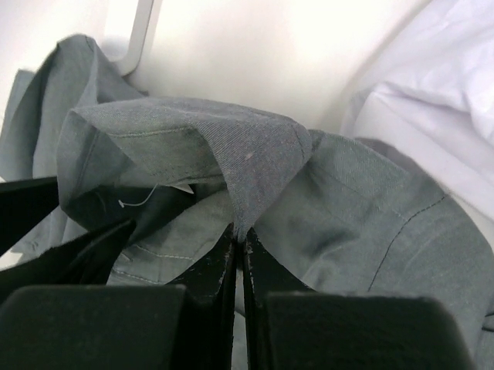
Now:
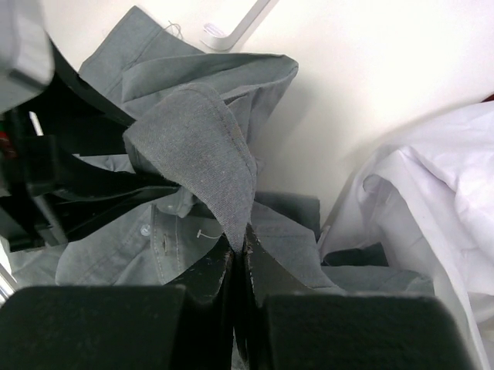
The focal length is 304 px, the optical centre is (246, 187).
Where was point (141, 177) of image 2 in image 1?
moved
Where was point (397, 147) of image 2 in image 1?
[370, 89]
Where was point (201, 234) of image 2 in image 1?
hidden
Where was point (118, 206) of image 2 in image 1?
moved
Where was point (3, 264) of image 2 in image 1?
out of view
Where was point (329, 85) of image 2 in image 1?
[262, 54]
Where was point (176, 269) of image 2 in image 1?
hidden
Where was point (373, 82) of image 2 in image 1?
[309, 27]
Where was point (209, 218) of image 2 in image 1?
hidden
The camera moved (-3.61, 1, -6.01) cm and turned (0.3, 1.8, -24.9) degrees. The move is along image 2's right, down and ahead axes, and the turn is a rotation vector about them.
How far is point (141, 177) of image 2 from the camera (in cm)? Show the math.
Same point in image 1: it moved, so can't triangulate
Depth by eye ≈ 18.5 cm
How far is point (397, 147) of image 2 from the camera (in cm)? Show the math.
Same point in image 1: (370, 89)
Lens distortion: small
With the camera's turn undone = (370, 89) rotated by (-0.3, -1.8, 24.9) degrees = (388, 150)
Disparity in x = 388 - 397 = -9 px, too small to triangulate
Depth by eye ≈ 26.9 cm
